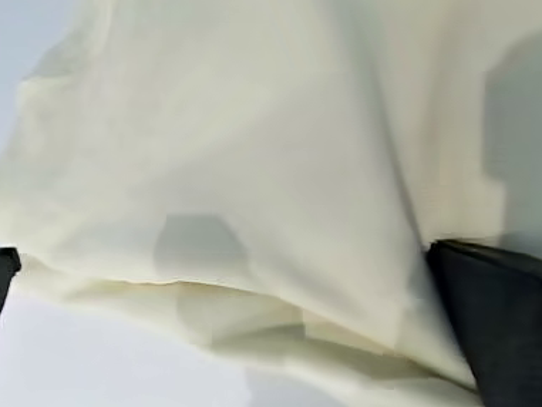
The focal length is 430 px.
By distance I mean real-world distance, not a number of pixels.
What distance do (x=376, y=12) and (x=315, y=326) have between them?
0.073 m

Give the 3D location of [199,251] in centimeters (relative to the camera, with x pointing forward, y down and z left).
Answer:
(11.1, 1.3, 1.9)

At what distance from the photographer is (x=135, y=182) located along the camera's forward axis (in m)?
0.140

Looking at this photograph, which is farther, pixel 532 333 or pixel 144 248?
pixel 144 248

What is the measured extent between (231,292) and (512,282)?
0.060m

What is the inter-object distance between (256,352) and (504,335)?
50mm

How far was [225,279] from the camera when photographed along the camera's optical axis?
0.341 ft

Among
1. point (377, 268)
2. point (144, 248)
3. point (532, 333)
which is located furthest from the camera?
point (144, 248)

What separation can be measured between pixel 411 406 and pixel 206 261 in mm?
58

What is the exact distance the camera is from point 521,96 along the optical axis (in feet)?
0.316

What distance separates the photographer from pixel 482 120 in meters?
0.096

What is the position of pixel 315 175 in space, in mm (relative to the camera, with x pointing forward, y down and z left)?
(102, -6, -10)

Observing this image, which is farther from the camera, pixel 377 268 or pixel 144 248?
pixel 144 248

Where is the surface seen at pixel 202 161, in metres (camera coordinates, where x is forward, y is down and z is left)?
(0.126, -0.012, 0.020)

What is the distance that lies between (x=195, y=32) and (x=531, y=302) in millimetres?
124

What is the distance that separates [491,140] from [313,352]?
0.194 feet

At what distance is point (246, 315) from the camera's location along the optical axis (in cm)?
9.9

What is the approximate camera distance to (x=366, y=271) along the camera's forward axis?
89 mm

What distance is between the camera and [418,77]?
0.095 m

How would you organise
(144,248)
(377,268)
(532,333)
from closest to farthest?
(532,333)
(377,268)
(144,248)

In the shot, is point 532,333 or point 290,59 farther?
point 290,59

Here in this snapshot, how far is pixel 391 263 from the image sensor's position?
0.288 ft

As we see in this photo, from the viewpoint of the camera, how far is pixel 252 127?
0.390 feet
